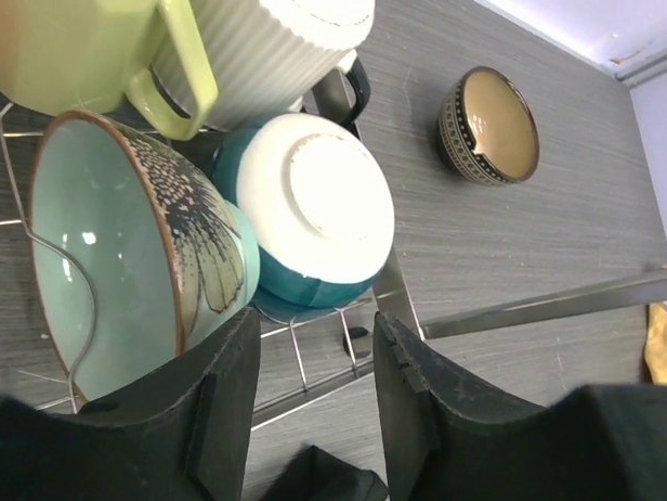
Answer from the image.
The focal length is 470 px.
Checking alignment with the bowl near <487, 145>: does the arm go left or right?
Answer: right
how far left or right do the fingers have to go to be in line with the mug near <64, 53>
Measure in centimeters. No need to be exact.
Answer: left 10 cm
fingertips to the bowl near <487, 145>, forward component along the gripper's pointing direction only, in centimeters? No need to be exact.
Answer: 26 cm
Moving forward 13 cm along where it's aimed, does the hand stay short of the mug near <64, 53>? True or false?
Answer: false
